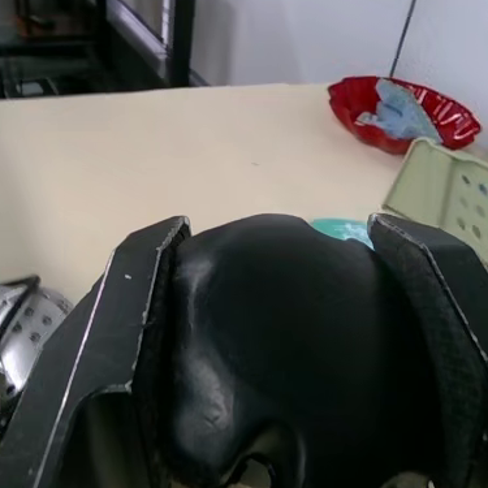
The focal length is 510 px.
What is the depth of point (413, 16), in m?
0.966
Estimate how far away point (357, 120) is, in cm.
76.4
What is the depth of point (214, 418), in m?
0.063
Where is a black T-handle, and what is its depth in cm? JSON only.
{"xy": [289, 348], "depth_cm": 6.7}
